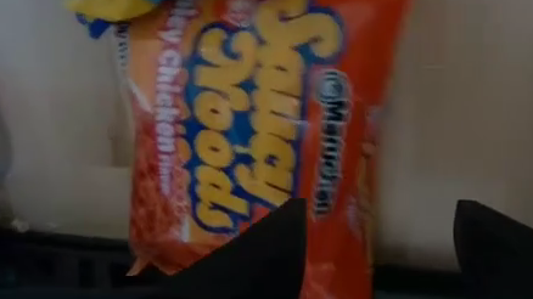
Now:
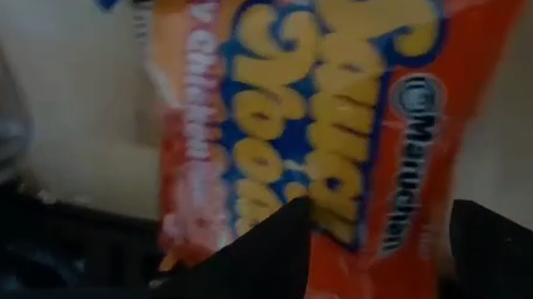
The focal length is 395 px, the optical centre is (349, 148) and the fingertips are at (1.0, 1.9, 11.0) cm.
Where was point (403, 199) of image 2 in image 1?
[327, 169]
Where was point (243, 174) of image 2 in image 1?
[202, 160]
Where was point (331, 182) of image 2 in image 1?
[270, 158]
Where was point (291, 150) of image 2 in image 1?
[238, 136]
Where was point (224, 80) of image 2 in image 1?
[187, 86]
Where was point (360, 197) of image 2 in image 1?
[293, 169]
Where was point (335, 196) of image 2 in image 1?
[273, 170]
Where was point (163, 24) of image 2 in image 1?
[139, 47]
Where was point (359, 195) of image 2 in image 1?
[292, 167]
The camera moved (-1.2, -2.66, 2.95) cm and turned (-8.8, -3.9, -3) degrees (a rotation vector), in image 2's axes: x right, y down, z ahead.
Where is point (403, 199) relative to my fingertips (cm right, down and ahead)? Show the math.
In image 1: (327, 169)
Lens distortion: small
Corrected for the turn = (327, 169) rotated by (8.8, 3.9, 3) degrees = (354, 108)
Shift in y = 108 − 199 = -91 px
Pixels from centre = 108 − 148 = -40 px
Depth = (focal length × move down − pixels from centre × move ahead) / shift = (395 × (-2.66) − (-40) × 2.95) / (-91) = (-1050.7 − (-118)) / (-91) = -932.7 / (-91) = 10.2 cm
Right of the camera = (x − centre x) × depth / focal length = (403 − 349) × 10.2 / 395 = 1.4 cm
Down from the camera = (y − centre y) × depth / focal length = (199 − 148) × 10.2 / 395 = 1.3 cm
Offset = (right, down, depth) − fingertips = (1.4, 1.3, 10.2) − (1.0, 1.9, 11.0) = (0.4, -0.6, -0.8) cm
If I closed now, would that point be between the fingertips? yes
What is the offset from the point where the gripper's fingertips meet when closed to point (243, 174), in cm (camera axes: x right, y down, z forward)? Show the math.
In image 1: (202, 160)
Lens distortion: small
Corrected for the turn = (202, 160) rotated by (8.8, 3.9, 3) degrees = (232, 93)
Shift in y = 93 − 174 = -81 px
Pixels from centre = 93 − 148 = -55 px
Depth = (focal length × move down − pixels from centre × move ahead) / shift = (395 × (-2.66) − (-55) × 2.95) / (-81) = (-1050.7 − (-162.25)) / (-81) = -888.45 / (-81) = 11.0 cm
Right of the camera = (x − centre x) × depth / focal length = (243 − 349) × 11.0 / 395 = -3.0 cm
Down from the camera = (y − centre y) × depth / focal length = (174 − 148) × 11.0 / 395 = 0.7 cm
Offset = (right, down, depth) − fingertips = (-3.0, 0.7, 11.0) − (1.0, 1.9, 11.0) = (-4.0, -1.2, 0.0) cm
If I closed now, would that point be between the fingertips? maybe
